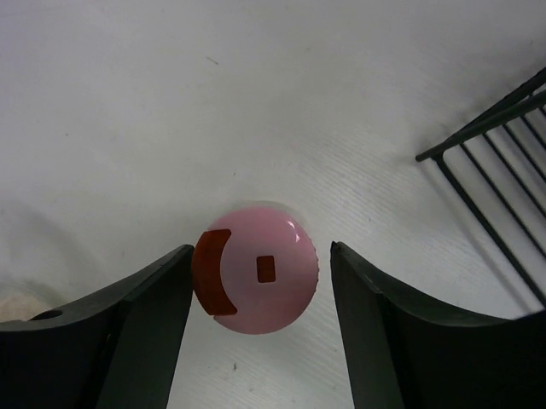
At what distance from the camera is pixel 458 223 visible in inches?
9.01

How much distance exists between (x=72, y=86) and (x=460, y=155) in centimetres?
27.4

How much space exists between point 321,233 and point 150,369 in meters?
0.150

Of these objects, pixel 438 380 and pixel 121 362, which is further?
pixel 121 362

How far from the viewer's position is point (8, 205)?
0.228m

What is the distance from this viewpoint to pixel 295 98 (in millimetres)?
233

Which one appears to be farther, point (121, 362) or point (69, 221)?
point (69, 221)

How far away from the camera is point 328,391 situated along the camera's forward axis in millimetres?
222

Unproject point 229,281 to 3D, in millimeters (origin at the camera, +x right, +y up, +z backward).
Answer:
(-16, -26, -120)

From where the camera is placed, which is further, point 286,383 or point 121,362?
point 286,383

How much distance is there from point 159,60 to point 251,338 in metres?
0.202

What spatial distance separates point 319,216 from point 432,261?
8.3cm

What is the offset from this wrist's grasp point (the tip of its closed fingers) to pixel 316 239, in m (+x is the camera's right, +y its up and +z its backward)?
(0.033, -0.002, -0.079)

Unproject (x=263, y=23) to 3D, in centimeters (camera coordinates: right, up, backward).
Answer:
(-0.8, 13.0, -23.7)

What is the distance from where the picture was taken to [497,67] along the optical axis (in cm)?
23.6

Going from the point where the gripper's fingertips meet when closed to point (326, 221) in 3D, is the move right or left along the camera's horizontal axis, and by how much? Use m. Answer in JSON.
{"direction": "right", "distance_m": 0.040}

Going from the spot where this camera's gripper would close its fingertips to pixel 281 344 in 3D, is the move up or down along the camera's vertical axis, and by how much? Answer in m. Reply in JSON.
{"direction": "down", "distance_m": 0.072}

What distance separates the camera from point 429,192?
0.230 metres

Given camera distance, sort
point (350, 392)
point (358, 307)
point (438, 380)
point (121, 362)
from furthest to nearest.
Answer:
point (350, 392) → point (358, 307) → point (121, 362) → point (438, 380)

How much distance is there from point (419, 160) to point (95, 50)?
0.238m

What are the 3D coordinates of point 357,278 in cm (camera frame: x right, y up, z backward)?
(2.5, -2.2, -10.3)

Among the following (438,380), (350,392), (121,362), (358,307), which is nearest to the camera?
(438,380)

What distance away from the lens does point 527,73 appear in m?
0.236

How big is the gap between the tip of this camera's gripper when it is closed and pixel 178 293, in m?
0.041

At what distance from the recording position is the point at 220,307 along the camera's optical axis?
0.394 feet

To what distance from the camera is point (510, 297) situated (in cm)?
22.6

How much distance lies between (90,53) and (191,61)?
72 millimetres
